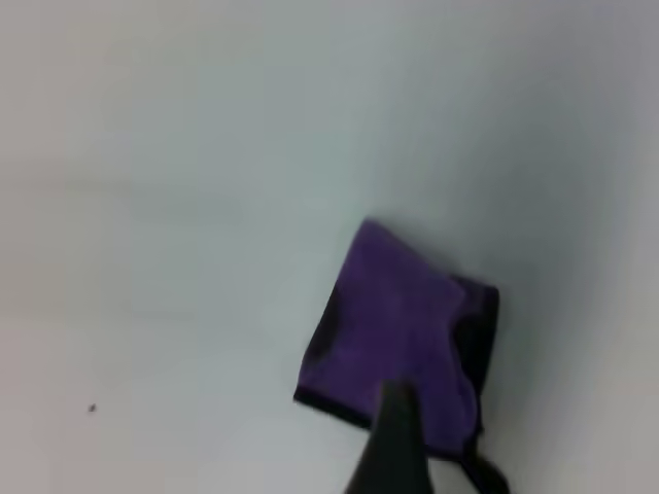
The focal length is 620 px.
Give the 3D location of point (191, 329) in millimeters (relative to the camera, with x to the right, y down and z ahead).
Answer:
(-79, 46, 374)

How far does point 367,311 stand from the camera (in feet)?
1.164

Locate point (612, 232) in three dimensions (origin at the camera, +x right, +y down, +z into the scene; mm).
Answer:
(161, -11, 352)

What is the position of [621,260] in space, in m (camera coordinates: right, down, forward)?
(0.167, 0.005, 0.354)

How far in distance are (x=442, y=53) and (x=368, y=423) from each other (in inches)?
8.40

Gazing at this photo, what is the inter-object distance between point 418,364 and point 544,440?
0.090 meters

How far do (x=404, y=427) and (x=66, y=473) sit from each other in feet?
1.149

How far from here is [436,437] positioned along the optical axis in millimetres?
362

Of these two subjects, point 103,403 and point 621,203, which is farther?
point 103,403

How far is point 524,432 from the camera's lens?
1.213ft

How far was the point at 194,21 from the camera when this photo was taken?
1.152 feet

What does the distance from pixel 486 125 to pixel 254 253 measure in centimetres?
15.0

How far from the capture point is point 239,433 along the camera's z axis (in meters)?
0.380

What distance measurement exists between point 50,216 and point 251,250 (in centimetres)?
12.0

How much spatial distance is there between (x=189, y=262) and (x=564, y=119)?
0.742 ft

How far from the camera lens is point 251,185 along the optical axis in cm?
36.1

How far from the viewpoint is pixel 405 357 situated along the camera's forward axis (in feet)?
1.167

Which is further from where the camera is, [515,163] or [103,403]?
[103,403]

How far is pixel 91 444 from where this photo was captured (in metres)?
0.386

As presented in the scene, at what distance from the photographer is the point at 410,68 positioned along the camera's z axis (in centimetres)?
34.7
